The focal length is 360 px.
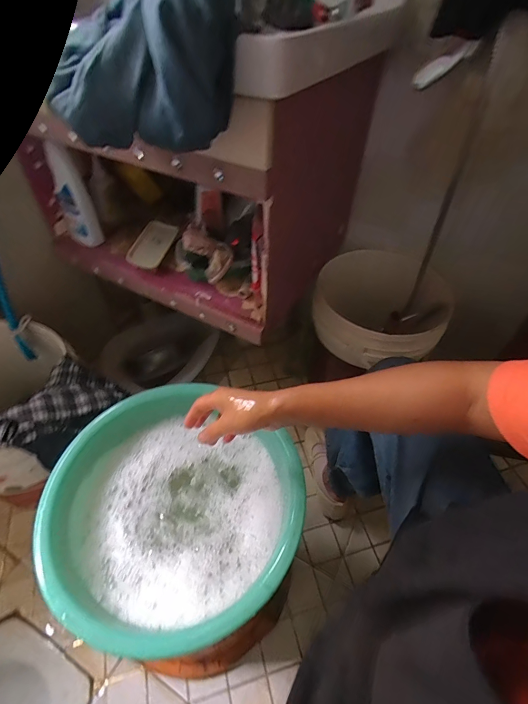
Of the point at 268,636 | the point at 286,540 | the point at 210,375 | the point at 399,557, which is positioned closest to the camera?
the point at 399,557

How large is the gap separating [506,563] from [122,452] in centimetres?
54.3

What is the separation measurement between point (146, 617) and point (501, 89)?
91.6 centimetres

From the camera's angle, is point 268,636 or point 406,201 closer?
point 268,636

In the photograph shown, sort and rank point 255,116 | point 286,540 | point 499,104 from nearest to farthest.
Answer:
point 255,116, point 286,540, point 499,104

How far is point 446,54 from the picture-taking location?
23.48 inches

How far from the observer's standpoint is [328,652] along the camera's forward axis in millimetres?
400

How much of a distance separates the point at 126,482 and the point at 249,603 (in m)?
0.269

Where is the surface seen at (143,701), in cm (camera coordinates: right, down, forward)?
(-21.2, 61.6, 63.4)

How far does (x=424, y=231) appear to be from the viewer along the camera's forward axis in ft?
2.854

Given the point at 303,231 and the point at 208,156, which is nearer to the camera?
the point at 208,156

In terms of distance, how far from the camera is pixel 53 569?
0.444m

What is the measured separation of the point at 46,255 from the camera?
3.644 ft

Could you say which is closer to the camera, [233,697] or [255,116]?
[255,116]

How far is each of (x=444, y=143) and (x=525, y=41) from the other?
219 mm

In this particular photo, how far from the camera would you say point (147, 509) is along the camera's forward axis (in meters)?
0.545

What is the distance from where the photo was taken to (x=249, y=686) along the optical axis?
64.6 cm

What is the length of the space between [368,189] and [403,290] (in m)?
0.252

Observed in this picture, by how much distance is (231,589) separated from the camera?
0.469 metres

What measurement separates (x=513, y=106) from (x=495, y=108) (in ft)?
0.090

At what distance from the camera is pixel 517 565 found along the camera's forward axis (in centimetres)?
21.2

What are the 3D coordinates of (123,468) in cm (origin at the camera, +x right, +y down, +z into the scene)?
(-22.8, 18.9, 58.3)

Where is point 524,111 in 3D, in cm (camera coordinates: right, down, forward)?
(43.5, -40.1, 60.0)
